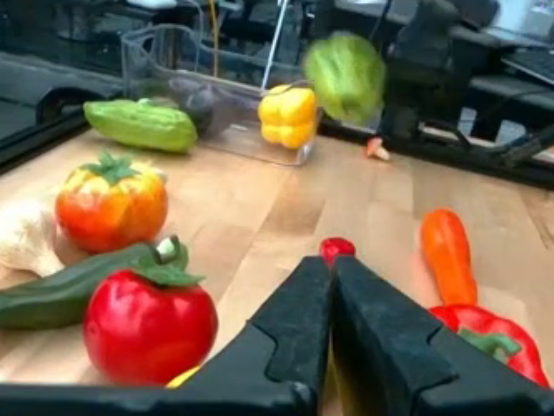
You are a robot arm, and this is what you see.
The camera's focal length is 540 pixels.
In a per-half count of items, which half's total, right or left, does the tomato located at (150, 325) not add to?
right
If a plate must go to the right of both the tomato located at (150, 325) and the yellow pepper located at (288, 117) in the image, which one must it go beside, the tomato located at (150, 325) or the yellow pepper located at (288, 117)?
the yellow pepper
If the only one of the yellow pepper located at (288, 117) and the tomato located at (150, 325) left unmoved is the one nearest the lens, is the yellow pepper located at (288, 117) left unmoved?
no
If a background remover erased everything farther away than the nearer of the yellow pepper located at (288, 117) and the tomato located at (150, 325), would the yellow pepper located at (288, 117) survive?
no
